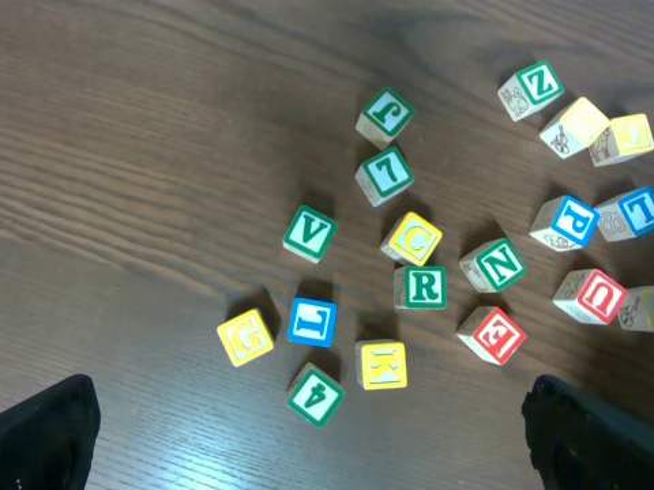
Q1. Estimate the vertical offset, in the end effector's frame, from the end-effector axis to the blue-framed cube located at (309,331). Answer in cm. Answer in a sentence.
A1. The up/down offset of the blue-framed cube located at (309,331) from the tool axis, in the gripper's frame, is 11.4 cm down.

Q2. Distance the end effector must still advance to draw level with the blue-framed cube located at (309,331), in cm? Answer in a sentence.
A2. Counting only the direction the gripper points, the blue-framed cube located at (309,331) is ahead of the jaw tips by 17.6 cm.

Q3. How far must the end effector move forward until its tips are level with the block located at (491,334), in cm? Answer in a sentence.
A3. The gripper's remaining advance to be level with the block located at (491,334) is 18.1 cm.

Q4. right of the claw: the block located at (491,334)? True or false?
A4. True.

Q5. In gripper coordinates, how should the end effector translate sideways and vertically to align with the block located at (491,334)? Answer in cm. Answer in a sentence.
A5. To center the block located at (491,334) on the tool axis, the gripper moves 12.9 cm right and 12.0 cm down.

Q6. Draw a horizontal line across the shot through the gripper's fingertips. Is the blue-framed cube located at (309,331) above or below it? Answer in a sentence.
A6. The blue-framed cube located at (309,331) appears above the gripper's fingertips in the shot.

